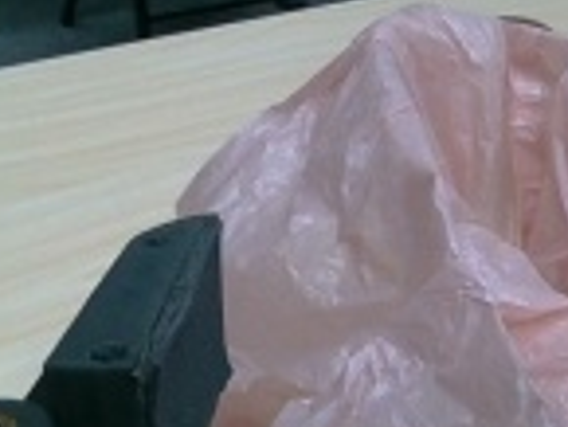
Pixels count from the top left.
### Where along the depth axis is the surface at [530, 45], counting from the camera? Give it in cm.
approximately 25.0 cm

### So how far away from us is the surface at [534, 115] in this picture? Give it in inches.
approximately 9.5 in

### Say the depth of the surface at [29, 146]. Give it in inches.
approximately 16.6 in

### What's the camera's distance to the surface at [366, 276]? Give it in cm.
approximately 15.0 cm

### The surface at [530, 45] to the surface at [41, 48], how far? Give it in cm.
approximately 161.3 cm

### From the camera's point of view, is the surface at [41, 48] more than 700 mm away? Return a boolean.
true

